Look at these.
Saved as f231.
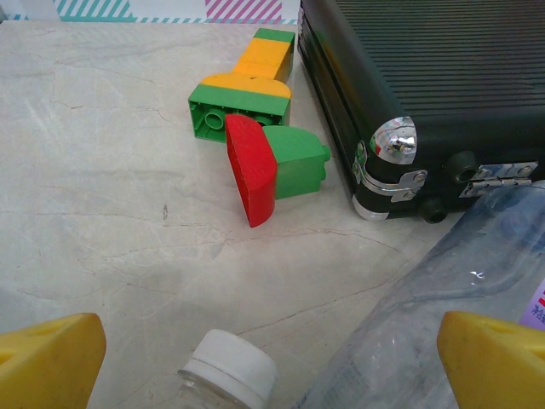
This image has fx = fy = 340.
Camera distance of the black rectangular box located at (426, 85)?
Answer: around 0.164 m
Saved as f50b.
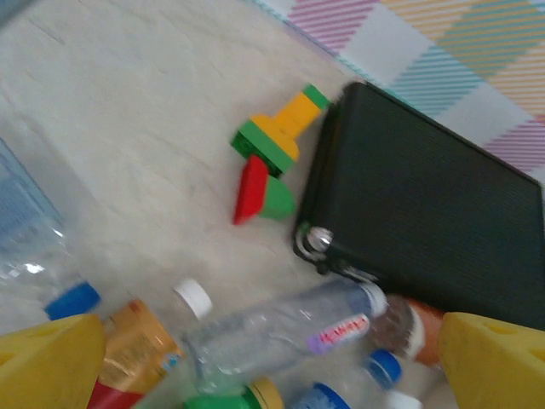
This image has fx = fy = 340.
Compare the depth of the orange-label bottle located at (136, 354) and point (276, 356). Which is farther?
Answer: point (276, 356)
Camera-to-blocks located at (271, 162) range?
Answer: around 0.330 m
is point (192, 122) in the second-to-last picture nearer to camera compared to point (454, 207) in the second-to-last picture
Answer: no
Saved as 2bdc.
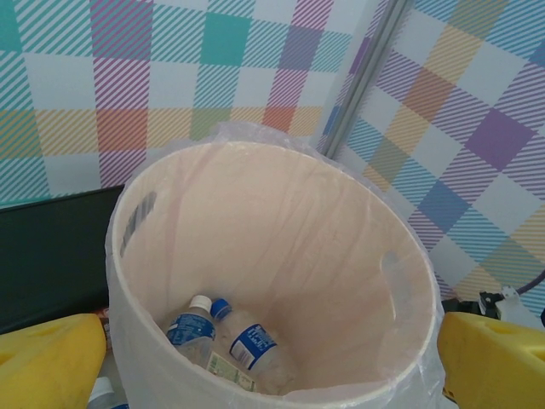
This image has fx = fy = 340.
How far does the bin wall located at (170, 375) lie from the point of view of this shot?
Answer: around 0.171 m
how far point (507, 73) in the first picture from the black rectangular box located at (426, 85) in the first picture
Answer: around 0.047 m
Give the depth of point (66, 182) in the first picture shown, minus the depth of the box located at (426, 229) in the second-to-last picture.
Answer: -0.117 m
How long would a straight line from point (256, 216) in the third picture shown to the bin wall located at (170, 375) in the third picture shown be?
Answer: around 0.265 m
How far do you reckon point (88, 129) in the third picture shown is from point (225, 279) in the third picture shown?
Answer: around 0.358 m
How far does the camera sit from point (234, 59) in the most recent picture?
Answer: around 0.634 m
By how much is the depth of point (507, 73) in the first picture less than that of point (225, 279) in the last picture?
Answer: 0.320 m
